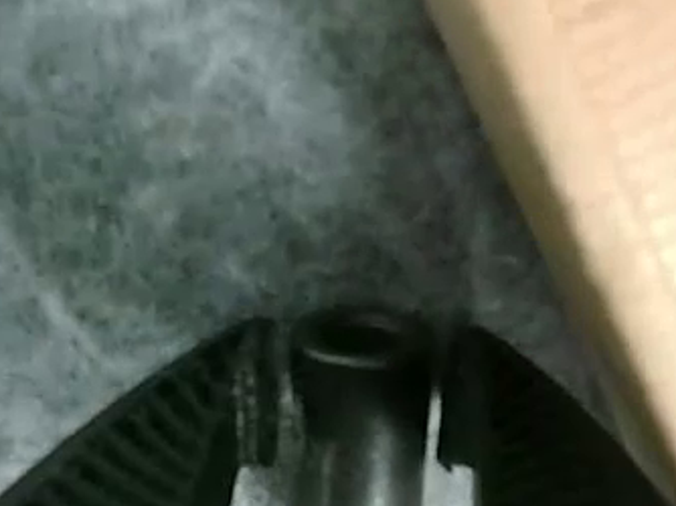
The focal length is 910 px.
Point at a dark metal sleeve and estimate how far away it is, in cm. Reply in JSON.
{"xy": [361, 363], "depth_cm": 10.3}
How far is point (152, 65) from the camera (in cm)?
11.4
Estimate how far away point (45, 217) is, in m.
0.12
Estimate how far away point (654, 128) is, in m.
0.11
